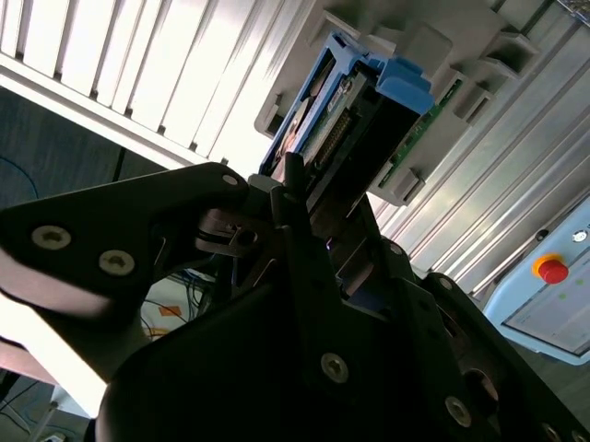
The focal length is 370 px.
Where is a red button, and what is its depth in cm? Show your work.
Position in the image: (552, 271)
Opposite edges: (541, 256), (557, 283)
Apparent span = sqrt((557 - 541)**2 + (283 - 256)**2) = 31 px
True span ~ 3.6 cm
Depth = focal length * true span / apparent span = 370 * 3.6 / 31 = 43.0 cm
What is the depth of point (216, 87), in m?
0.393
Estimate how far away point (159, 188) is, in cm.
9.5
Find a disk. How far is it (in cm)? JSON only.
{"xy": [364, 110], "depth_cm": 12.6}
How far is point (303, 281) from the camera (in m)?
0.085
